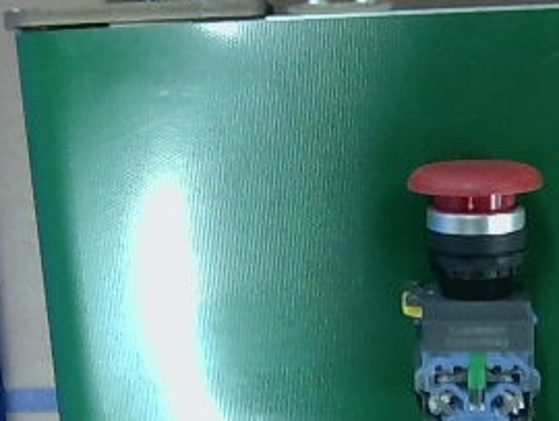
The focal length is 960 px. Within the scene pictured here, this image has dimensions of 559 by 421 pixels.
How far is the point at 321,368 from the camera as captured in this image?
315 mm

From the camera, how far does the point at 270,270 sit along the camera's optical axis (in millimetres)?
314

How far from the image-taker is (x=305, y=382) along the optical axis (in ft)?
1.037

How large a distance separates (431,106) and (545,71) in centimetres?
3.7

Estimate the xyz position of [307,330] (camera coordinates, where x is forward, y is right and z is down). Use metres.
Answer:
(0.314, 0.009, 0.040)

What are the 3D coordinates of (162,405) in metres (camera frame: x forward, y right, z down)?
(0.323, -0.039, 0.065)

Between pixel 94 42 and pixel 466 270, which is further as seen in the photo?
pixel 94 42

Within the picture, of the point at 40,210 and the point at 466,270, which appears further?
the point at 40,210

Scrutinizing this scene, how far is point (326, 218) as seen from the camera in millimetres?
310

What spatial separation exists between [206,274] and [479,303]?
0.295 feet

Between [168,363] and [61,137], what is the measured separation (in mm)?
80

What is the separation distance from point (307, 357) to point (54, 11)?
134mm

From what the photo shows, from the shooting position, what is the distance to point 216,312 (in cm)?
31.7

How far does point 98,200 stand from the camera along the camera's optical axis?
317 millimetres

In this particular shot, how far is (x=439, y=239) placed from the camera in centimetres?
28.8

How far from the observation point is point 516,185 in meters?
0.281

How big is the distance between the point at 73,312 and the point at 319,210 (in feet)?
0.288

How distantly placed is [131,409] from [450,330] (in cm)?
11.2

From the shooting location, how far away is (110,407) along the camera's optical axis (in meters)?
0.325

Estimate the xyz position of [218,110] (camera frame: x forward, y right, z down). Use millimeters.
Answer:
(309, -19, -31)

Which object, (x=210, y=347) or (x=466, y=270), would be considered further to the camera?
(x=210, y=347)
